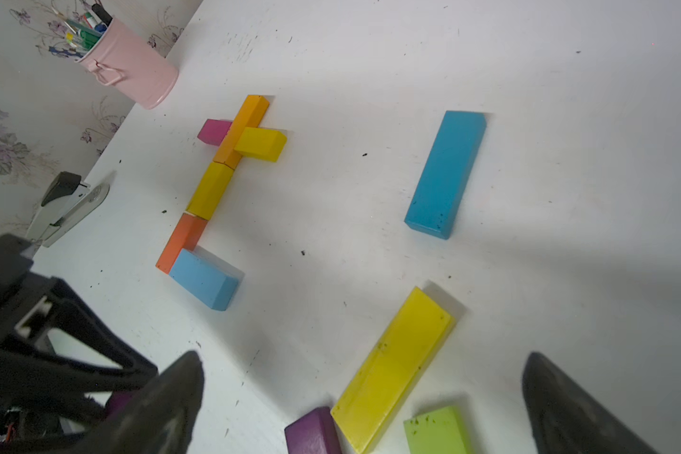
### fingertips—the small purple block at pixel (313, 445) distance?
14.1 centimeters

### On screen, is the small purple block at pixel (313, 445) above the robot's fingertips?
no

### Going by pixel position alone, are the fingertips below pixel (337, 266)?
yes

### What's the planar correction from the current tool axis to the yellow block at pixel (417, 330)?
right: 3.7 centimeters and down: 7.0 centimeters

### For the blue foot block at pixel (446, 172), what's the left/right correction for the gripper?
right: 6.3 centimeters

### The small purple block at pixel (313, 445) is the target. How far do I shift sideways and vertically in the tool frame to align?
left: 2.6 centimeters and down: 13.0 centimeters

